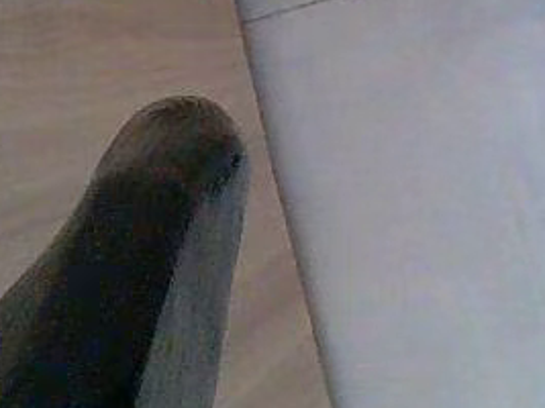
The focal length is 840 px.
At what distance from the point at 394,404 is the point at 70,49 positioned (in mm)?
436

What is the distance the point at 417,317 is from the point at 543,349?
4.33 inches

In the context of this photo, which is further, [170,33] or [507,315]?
[507,315]

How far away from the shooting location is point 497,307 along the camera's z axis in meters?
0.695

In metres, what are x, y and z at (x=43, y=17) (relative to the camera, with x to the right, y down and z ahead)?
(-0.132, -0.109, 0.489)

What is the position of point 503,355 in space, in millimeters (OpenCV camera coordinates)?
(195, 128, 703)

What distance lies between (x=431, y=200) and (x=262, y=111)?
17.1 cm

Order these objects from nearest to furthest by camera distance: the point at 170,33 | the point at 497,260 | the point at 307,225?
the point at 170,33 < the point at 497,260 < the point at 307,225

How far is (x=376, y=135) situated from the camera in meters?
0.705

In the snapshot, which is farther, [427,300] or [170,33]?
[427,300]

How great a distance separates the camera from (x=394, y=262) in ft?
2.382

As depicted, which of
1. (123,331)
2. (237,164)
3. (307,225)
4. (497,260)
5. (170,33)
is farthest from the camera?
(307,225)

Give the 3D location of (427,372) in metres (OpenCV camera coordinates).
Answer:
(0.136, 0.146, 0.737)

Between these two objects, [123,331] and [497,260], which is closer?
[123,331]

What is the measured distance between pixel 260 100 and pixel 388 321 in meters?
0.226

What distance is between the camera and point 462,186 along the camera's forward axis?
683 mm

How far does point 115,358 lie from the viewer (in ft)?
0.209

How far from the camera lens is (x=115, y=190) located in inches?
3.09

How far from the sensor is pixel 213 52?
0.673 metres

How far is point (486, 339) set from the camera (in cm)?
70.6

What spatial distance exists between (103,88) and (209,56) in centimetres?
15.4

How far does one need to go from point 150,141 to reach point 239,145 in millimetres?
14

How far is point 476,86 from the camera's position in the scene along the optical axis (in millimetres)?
655
